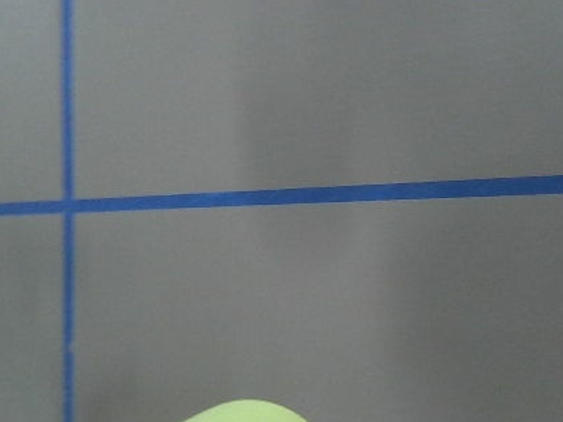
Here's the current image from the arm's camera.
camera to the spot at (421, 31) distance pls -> I'd estimate 0.366 m.
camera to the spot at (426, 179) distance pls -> I'd estimate 0.363 m.
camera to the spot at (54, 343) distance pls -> I'd estimate 0.468 m.
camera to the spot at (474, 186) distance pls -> I'd estimate 0.353 m.
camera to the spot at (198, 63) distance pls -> I'd estimate 0.423 m.
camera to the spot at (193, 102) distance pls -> I'd estimate 0.424 m.
